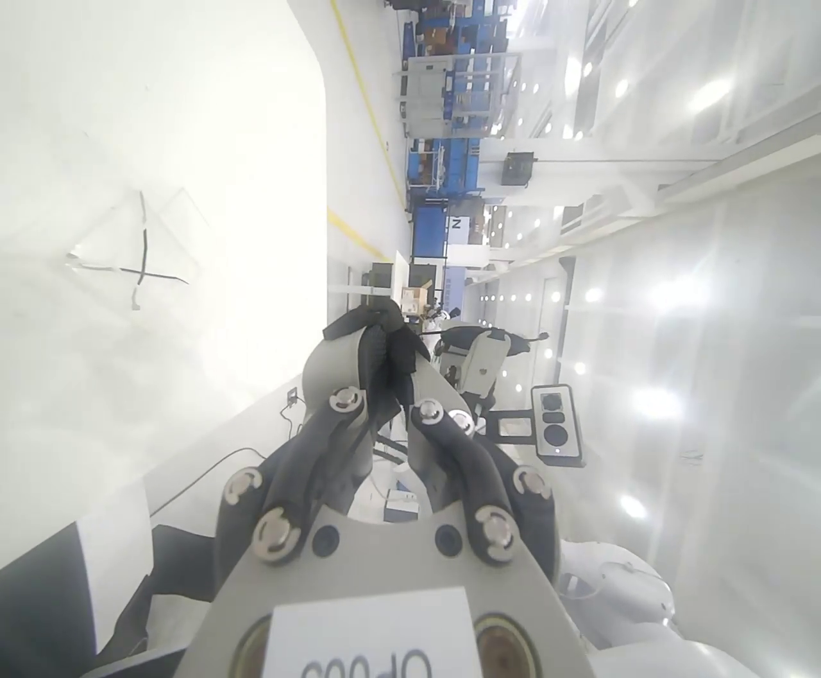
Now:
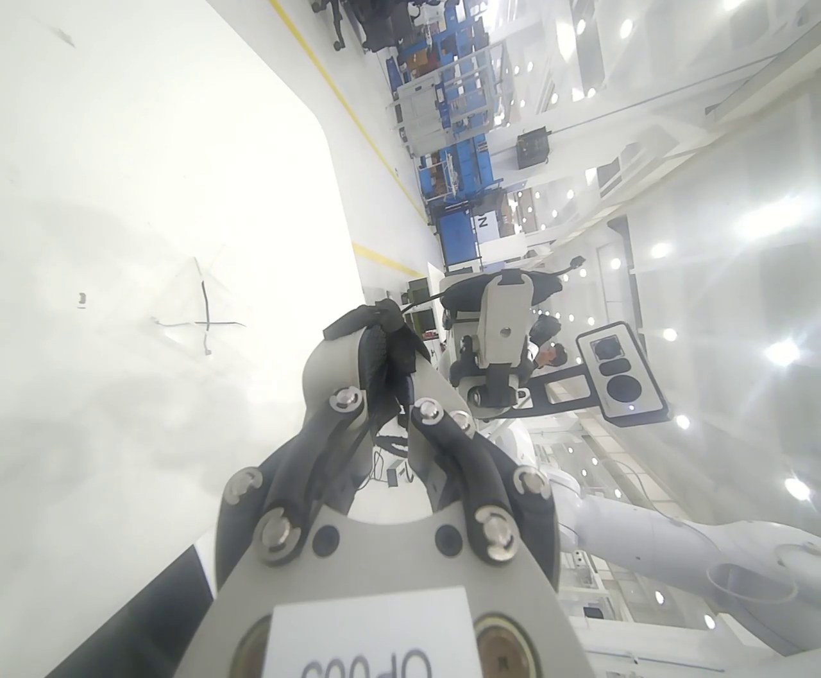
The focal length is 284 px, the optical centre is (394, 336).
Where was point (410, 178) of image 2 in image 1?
[399, 157]
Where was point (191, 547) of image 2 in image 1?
[72, 524]
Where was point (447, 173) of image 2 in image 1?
[436, 164]
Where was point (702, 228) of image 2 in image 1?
[627, 286]
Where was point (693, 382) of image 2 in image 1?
[586, 412]
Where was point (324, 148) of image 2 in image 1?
[320, 103]
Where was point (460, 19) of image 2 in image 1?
[487, 13]
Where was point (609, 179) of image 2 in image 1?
[571, 220]
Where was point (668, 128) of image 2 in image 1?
[627, 191]
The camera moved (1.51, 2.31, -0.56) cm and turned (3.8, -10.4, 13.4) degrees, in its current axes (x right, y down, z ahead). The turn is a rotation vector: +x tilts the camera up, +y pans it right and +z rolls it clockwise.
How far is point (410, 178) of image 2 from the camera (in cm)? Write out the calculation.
In image 1: (399, 157)
Lens distortion: small
With the camera's turn undone = (399, 157) rotated by (-3.8, 10.4, -13.4) degrees = (411, 179)
Disparity in x = 411 - 410 = 1 px, too small to triangulate
Depth by eye ~ 473.7 cm
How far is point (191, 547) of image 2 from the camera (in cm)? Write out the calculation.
In image 1: (72, 524)
Lens distortion: small
With the camera's turn undone = (72, 524) rotated by (-3.8, 10.4, -13.4) degrees = (204, 578)
Disparity in y = 578 - 547 = 31 px
Pixels from centre = 578 - 336 = 242 px
Depth = (focal length * move down - pixels from centre * move ahead) / disparity = (284 * 2.31 - 242 * (-0.56)) / 31 = (656.04 - (-135.52)) / 31 = 791.56 / 31 = 25.5 cm
